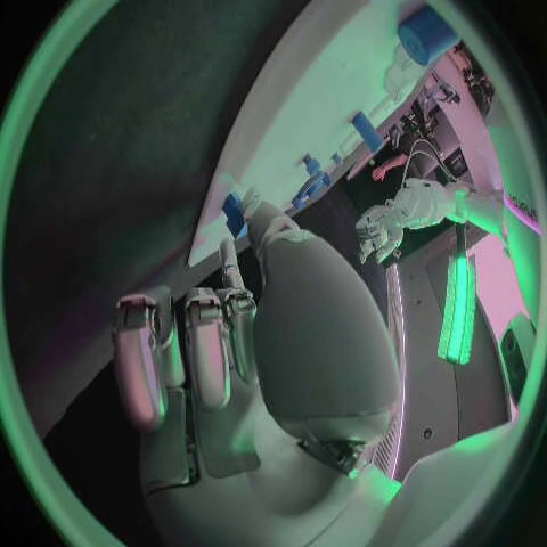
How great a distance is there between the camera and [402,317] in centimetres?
134.6

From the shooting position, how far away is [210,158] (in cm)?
7.6

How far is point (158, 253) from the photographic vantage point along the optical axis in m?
0.10

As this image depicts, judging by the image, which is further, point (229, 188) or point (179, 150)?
point (229, 188)

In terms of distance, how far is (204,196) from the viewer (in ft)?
0.33

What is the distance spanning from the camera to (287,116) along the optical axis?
0.06m

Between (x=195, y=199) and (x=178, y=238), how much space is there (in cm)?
3.6

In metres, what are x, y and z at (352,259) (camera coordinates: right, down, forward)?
(0.842, -0.116, 1.426)

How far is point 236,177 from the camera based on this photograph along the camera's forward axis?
0.275ft

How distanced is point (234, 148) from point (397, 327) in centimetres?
198.6

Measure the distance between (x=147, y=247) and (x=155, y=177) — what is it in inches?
1.97

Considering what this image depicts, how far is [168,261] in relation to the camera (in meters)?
0.13

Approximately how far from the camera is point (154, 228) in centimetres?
8.1

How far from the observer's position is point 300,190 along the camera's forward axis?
0.27 meters

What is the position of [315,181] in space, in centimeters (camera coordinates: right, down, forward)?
(8.3, -13.4, 25.5)

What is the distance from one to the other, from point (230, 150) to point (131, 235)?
69mm

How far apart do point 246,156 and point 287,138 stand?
0.095ft

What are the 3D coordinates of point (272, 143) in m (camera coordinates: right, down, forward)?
(0.002, -0.059, 0.075)

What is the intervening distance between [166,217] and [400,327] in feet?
6.56

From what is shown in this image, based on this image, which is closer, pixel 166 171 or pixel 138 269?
pixel 166 171

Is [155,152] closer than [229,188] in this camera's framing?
Yes
